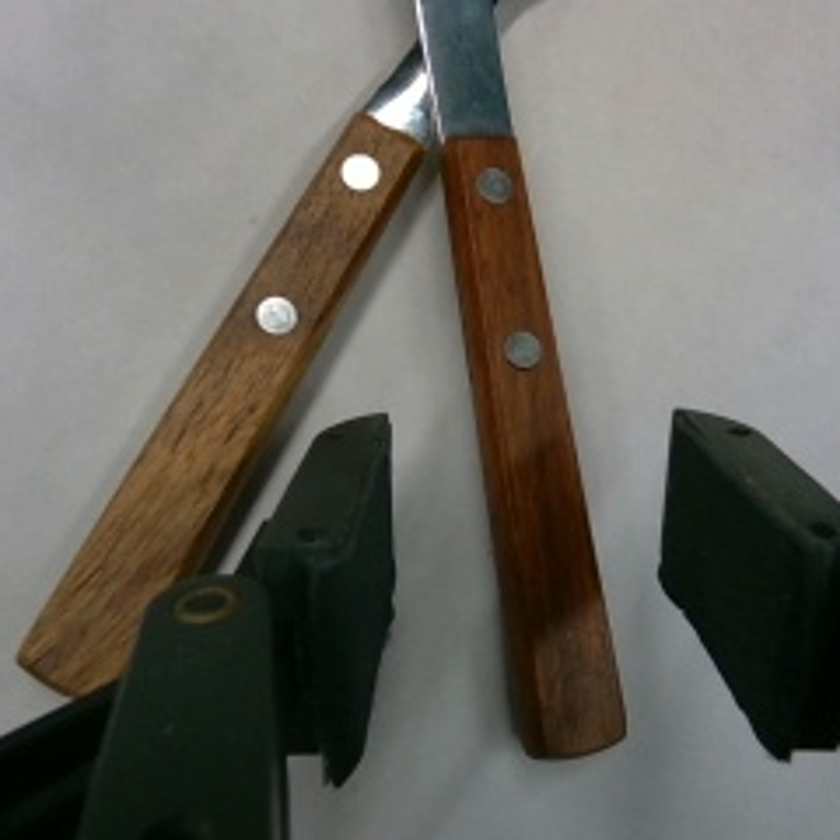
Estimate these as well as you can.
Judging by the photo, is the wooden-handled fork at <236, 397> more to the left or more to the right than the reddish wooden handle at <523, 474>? Left
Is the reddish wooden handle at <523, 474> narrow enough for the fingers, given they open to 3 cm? Yes
